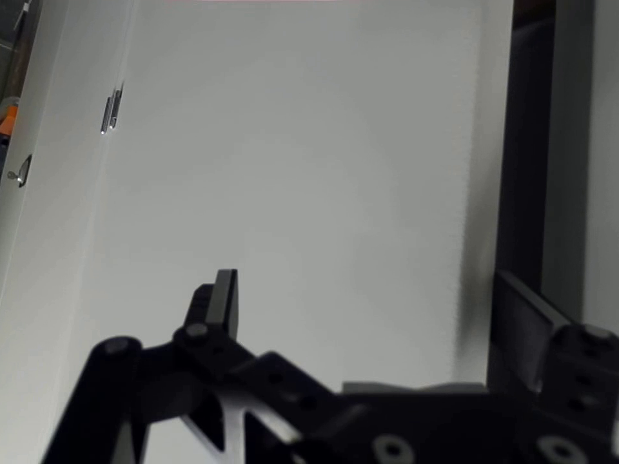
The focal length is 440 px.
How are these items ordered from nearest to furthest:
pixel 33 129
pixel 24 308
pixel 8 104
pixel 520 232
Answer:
pixel 520 232 → pixel 24 308 → pixel 33 129 → pixel 8 104

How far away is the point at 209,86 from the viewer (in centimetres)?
44.9

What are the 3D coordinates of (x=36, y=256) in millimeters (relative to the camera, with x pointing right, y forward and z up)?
(-591, 906, -53)

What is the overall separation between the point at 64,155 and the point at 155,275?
0.599 m

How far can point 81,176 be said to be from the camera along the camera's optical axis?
760 mm

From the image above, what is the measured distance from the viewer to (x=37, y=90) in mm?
1415

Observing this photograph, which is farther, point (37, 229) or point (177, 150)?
point (37, 229)

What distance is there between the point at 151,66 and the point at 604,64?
549mm

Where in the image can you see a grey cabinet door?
(307,168)

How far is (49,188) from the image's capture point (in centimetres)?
93.8

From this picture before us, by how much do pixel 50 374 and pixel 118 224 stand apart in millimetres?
292

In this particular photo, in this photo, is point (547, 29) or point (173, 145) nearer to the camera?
point (547, 29)

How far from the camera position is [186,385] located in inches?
4.54

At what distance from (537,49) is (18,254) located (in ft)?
3.929

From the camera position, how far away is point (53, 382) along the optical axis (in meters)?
0.645

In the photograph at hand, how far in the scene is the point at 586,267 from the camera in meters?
0.191

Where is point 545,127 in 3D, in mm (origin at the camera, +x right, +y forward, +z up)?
(112, 222, 50)

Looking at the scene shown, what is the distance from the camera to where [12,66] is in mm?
1955
